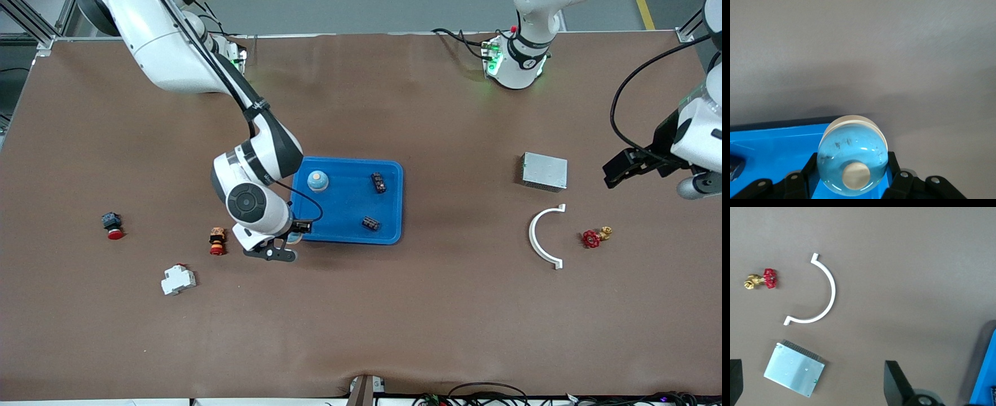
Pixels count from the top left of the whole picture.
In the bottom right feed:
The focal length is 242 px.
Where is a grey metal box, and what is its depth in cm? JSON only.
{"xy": [794, 368], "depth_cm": 60.2}
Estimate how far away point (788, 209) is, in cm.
61.0
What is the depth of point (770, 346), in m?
0.64
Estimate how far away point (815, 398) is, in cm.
63.9
